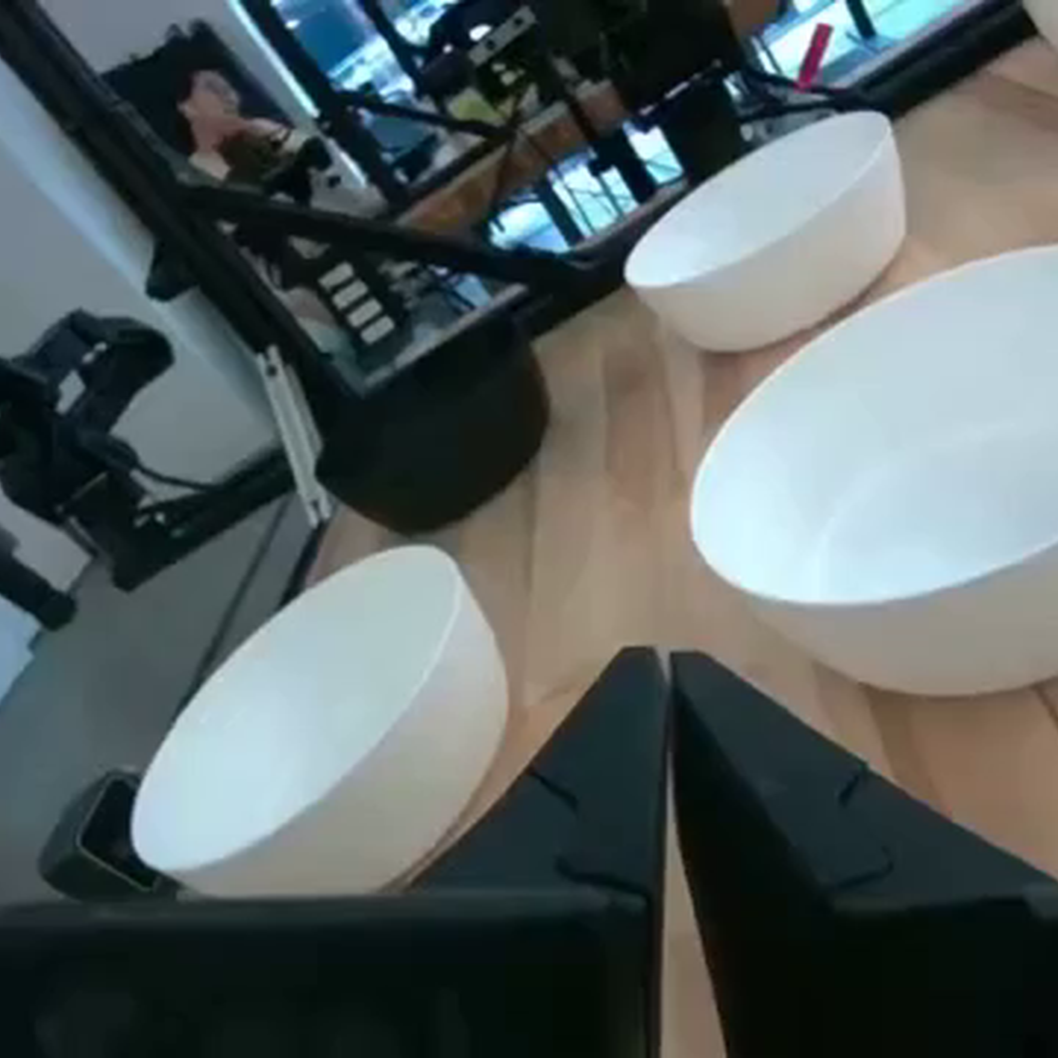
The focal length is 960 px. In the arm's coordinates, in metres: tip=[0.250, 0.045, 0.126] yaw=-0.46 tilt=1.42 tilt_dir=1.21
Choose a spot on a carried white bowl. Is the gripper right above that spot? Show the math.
Carried white bowl: pixel (771, 245)
Going straight down, the gripper lands: below the image
Offset right in the image ~ 0.036 m
Offset up in the image ~ 0.369 m
Image right, in the arm's axes = (cos(yaw), sin(yaw)) = (cos(-0.46), sin(-0.46)) = (0.896, -0.444)
Image up, in the arm's axes = (-sin(yaw), cos(yaw)) = (0.444, 0.896)
Move = offset right * image right + offset up * image up = 0.036 * (0.896, -0.444) + 0.369 * (0.444, 0.896) = (0.196, 0.315) m
Target = tip + move = (0.250, 0.045) + (0.196, 0.315) = (0.446, 0.360) m
Length of the move = sqrt(0.196**2 + 0.315**2) = 0.371 m
Lined up (within 0.02 m)? 0.371 >= 0.02, so no
